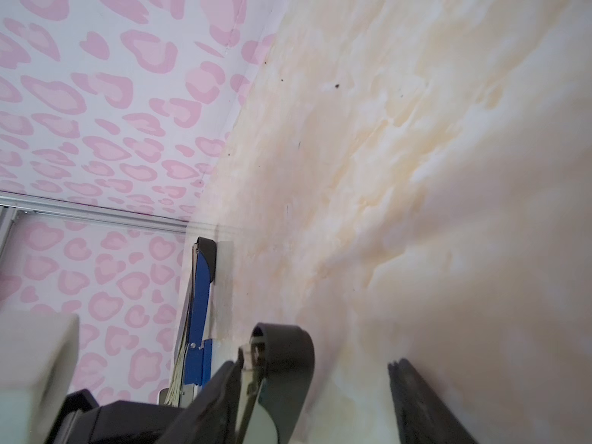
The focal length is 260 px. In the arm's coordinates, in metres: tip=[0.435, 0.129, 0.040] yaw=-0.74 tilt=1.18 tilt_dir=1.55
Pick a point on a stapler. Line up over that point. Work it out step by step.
Stapler: pixel (287, 356)
Going straight down, the gripper lands at: (372, 365)
Offset right in the image ≈ -0.019 m
Offset up in the image ≈ 0.003 m
Image right, in the arm's axes = (cos(yaw), sin(yaw)) = (cos(-0.74), sin(-0.74)) = (0.738, -0.674)
Image up, in the arm's axes = (-sin(yaw), cos(yaw)) = (0.674, 0.738)
Move = offset right × image right + offset up × image up = -0.019 × (0.738, -0.674) + 0.003 × (0.674, 0.738) = (-0.012, 0.015) m
Goal = tip + move = (0.435, 0.129) + (-0.012, 0.015) = (0.423, 0.144) m
Length of the move = √((-0.012)² + 0.015²) = 0.019 m
Lined up to begin with (within 0.02 m)? 0.019 < 0.02, so yes
